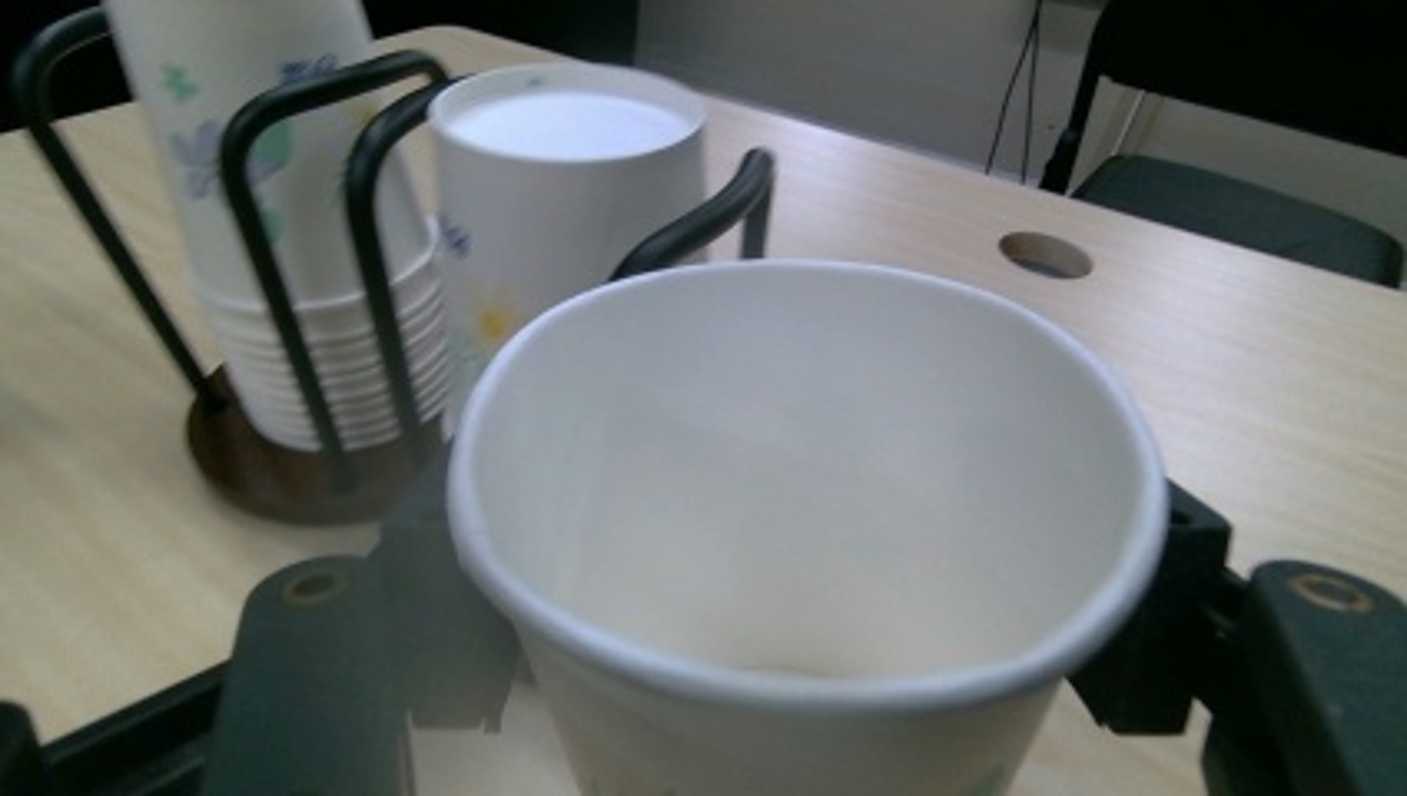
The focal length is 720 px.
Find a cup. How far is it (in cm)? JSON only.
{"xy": [808, 489], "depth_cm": 9.7}
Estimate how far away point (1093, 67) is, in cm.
81.9
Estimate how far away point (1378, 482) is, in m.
0.272
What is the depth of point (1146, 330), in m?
0.339
